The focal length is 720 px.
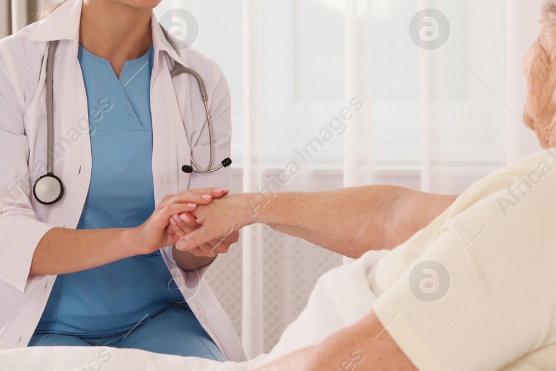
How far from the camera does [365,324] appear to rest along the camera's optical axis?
815 mm

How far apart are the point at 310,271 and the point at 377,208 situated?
127 centimetres

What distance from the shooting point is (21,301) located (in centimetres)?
156

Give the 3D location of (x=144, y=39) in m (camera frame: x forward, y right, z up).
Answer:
(1.75, -0.32, 0.35)

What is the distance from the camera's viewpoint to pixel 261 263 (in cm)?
259

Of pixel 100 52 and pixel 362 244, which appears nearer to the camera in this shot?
pixel 362 244

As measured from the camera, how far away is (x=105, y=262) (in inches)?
58.1

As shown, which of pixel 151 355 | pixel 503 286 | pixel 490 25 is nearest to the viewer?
pixel 503 286

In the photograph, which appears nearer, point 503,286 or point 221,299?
point 503,286

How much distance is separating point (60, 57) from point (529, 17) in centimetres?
151

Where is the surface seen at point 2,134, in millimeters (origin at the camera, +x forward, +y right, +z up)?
(1530, -578, 108)

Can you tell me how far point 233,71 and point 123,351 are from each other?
5.29 ft

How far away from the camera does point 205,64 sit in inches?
70.2

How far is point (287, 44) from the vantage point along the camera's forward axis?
2564 mm

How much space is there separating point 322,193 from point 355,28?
116 cm

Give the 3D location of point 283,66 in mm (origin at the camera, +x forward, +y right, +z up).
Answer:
(2567, 22, 428)

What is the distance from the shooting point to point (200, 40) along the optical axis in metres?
2.66

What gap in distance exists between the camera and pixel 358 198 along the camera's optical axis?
1391 mm

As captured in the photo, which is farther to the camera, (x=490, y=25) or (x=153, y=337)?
(x=490, y=25)

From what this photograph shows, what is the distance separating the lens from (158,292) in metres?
1.67

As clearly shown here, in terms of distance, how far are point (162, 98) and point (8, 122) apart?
1.11ft

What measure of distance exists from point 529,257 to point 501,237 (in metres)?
0.04

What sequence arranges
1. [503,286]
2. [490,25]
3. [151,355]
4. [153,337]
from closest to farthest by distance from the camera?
1. [503,286]
2. [151,355]
3. [153,337]
4. [490,25]
